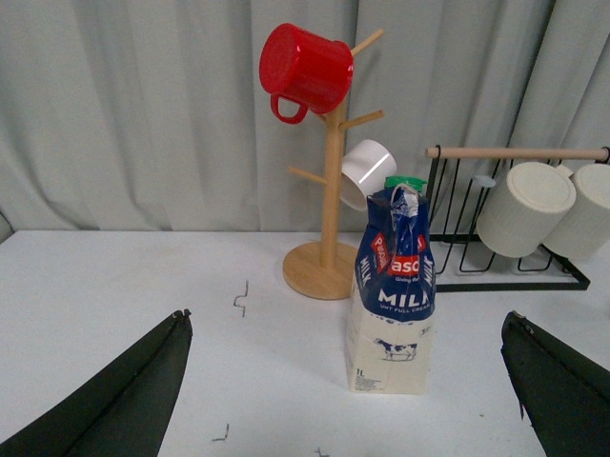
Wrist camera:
(1) Can you tell how far the milk at column 393, row 305 is from the camera?
Solution: 11.6 in
(2) In this picture, how far from the camera is the point at column 532, row 196?
Solution: 16.3 in
(3) From this vantage point, how far off is the point at column 450, row 233?
Solution: 24.1 in
(4) I want to know how far the point at column 172, row 220 is from the camera.
Solution: 23.9 in
(5) Depth ordering question: the point at column 137, row 427 in front of the point at column 313, row 375 relative to the camera?
Solution: yep
(6) how far between the milk at column 393, row 305 and the point at column 532, row 196
Solution: 9.4 in
(7) Estimate depth: the point at column 87, row 392.
Solution: 2.7 in
(8) how far is it the point at column 447, row 315 to the point at column 450, row 233
Solution: 7.3 in
